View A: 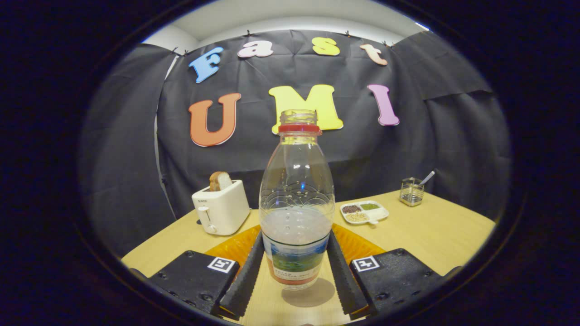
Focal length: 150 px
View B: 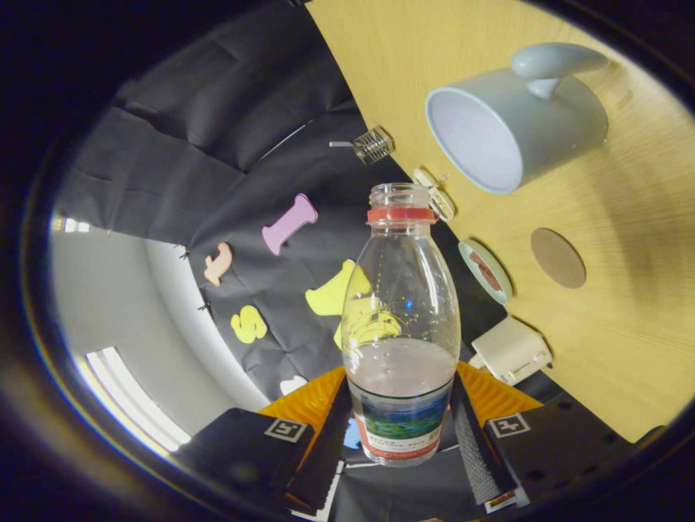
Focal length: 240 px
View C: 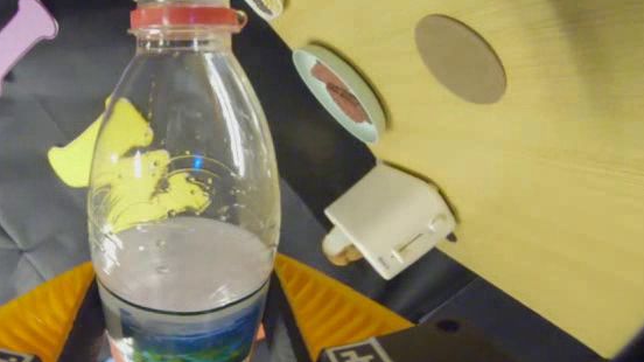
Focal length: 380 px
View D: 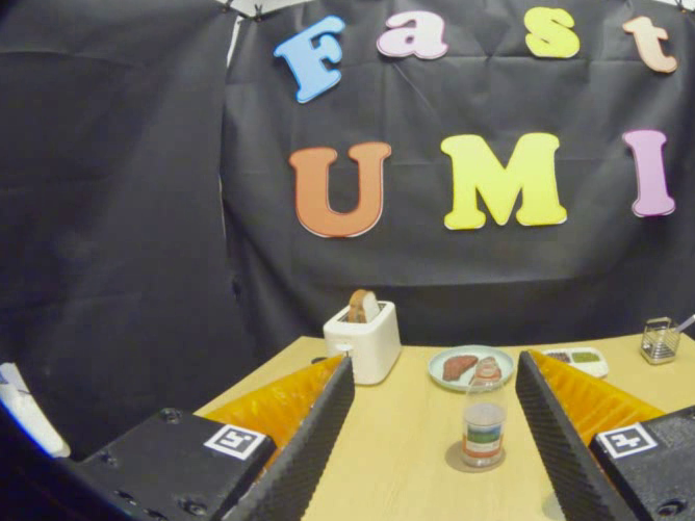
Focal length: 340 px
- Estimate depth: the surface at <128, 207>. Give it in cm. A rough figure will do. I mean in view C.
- roughly 9 centimeters
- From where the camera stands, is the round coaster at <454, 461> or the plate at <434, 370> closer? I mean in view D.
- the round coaster
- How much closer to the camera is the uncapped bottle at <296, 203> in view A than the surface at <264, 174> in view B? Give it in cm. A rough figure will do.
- 97 centimeters
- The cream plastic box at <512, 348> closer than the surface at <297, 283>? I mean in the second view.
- yes
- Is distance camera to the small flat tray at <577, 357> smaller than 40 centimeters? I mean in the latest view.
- no
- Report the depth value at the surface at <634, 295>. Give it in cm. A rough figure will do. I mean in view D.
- roughly 74 centimeters
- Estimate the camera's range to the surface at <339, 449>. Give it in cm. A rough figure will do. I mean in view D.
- roughly 49 centimeters
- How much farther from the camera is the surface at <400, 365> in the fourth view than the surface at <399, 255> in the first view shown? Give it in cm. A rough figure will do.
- 74 centimeters
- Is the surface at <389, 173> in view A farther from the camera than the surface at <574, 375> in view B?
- yes
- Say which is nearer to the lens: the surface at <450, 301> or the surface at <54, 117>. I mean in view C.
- the surface at <54, 117>
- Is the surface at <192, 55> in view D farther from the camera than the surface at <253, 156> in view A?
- yes
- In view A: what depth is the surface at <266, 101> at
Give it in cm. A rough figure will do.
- roughly 65 centimeters
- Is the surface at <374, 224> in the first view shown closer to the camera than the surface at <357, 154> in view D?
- yes
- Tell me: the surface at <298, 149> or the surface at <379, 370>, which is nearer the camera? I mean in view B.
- the surface at <379, 370>
